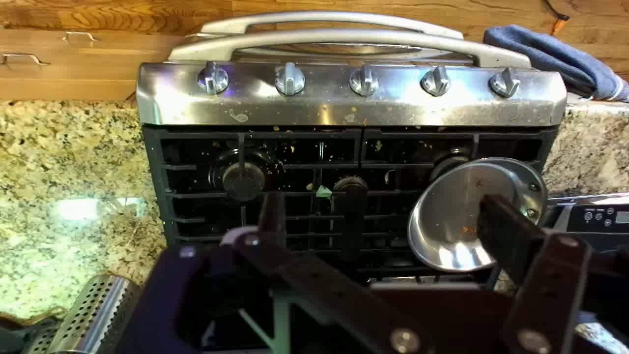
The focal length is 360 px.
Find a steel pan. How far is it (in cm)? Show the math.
Position in the image: (466, 216)
Opposite edges: (421, 260), (526, 165)
Span in pixels = √((526 − 421)² + (260 − 165)²) = 142 px
Physical span ≈ 27.0 cm
Distance from the camera = focal length × physical span / span in pixels = 360 × 27.0 / 142 = 68.5 cm
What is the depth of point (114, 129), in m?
0.623
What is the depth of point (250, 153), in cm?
67.7
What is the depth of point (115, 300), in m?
0.744
